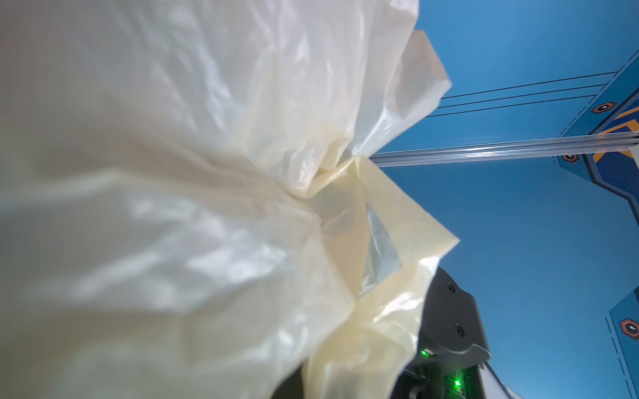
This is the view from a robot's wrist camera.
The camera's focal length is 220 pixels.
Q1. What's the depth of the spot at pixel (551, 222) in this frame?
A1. about 72.2 centimeters

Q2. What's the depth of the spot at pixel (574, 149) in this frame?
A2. about 75.2 centimeters

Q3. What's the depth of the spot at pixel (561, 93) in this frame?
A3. about 63.0 centimeters

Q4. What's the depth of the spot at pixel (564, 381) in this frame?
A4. about 58.8 centimeters

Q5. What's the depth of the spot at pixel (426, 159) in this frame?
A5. about 92.7 centimeters

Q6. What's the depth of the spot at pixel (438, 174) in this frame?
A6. about 90.9 centimeters

